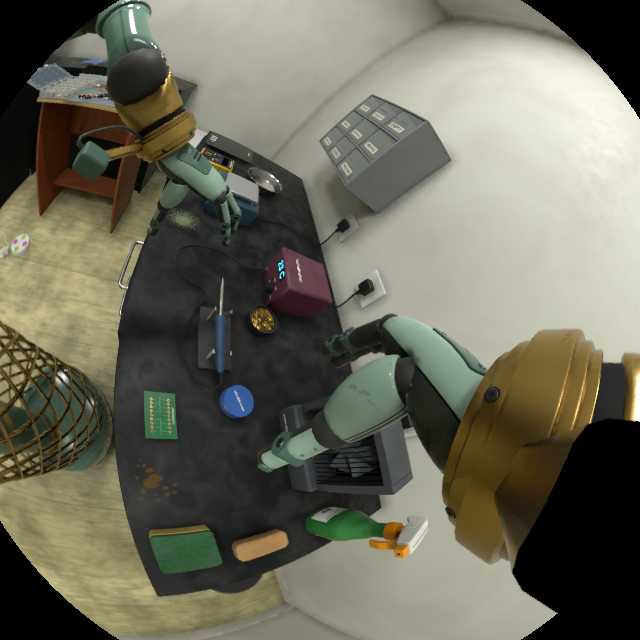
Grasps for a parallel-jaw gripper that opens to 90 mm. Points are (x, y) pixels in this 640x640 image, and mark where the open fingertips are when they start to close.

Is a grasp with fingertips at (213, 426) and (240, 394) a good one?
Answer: No

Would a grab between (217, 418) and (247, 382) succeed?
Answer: Yes

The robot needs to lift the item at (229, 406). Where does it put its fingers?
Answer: [[227, 382], [243, 422]]

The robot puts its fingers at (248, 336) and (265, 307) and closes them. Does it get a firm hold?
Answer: No

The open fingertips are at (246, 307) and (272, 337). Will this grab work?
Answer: Yes

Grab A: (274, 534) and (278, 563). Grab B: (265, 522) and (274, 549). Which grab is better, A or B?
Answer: B

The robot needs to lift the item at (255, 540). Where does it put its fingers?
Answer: [[251, 522], [269, 555]]

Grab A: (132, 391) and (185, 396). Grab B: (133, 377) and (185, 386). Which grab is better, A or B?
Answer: A

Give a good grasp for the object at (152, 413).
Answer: [[134, 411], [186, 417]]

